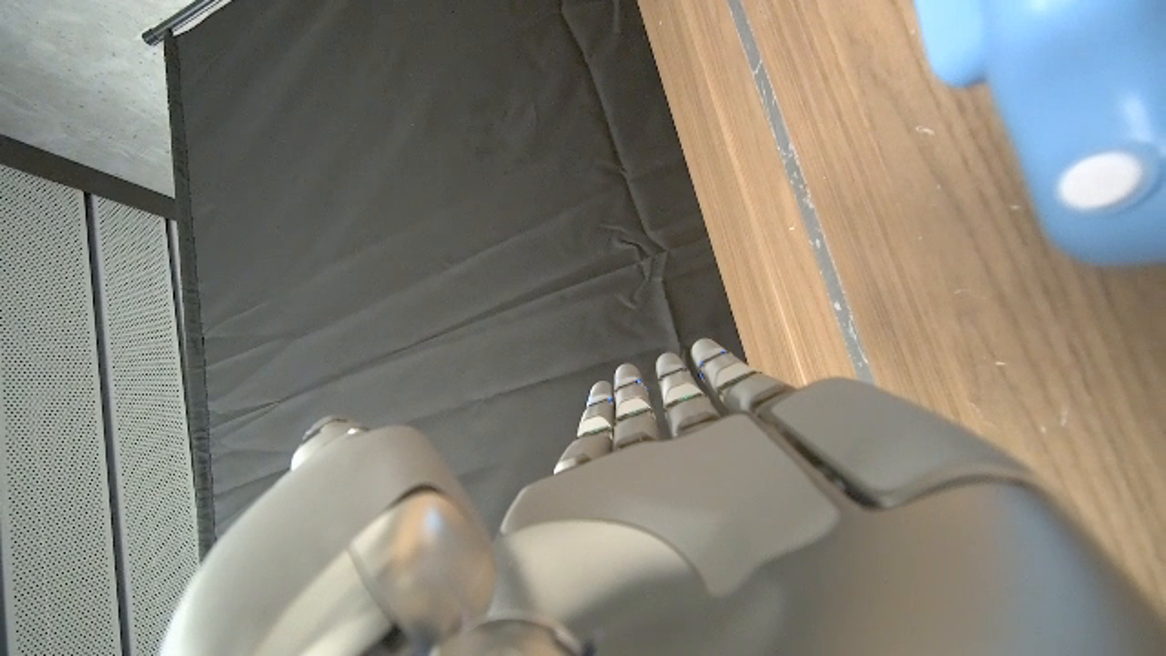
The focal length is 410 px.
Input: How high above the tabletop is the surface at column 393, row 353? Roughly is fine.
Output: approximately 47 centimetres
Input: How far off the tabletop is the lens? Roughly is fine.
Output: approximately 12 centimetres
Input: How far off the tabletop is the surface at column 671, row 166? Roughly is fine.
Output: approximately 2 centimetres
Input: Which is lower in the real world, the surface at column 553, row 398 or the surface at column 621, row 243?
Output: the surface at column 621, row 243
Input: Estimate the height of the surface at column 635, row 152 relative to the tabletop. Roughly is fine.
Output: approximately 6 centimetres
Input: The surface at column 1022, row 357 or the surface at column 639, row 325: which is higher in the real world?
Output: the surface at column 639, row 325
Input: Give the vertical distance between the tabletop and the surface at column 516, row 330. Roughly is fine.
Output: approximately 28 centimetres
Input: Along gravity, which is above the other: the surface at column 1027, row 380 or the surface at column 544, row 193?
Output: the surface at column 544, row 193
